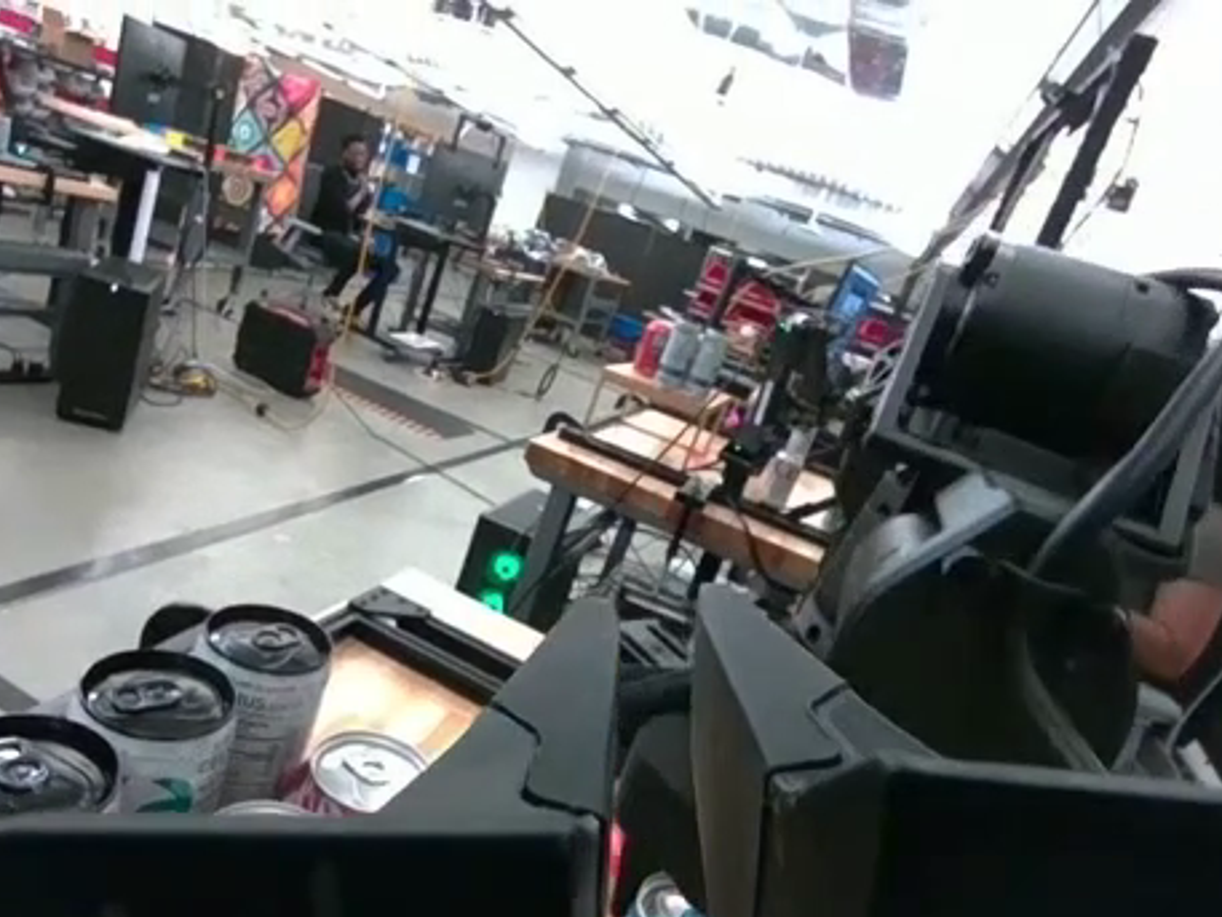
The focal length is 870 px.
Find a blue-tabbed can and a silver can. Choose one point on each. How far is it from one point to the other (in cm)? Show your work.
Blue-tabbed can: pixel (656, 910), depth ≈ 32.3 cm
Silver can: pixel (156, 699), depth ≈ 30.8 cm
Difference in the image plane ≈ 19.9 cm
Depth difference = 32.3 - 30.8 = 1.5 cm
Straight-line distance = √(difference in the image plane² + depth difference²) = √(19.9² + 1.5²) = 20.0 cm
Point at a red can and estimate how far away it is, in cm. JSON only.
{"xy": [359, 771], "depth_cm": 35.9}
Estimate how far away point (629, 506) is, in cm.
179.5
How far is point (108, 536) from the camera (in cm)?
269.0
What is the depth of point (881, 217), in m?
4.661
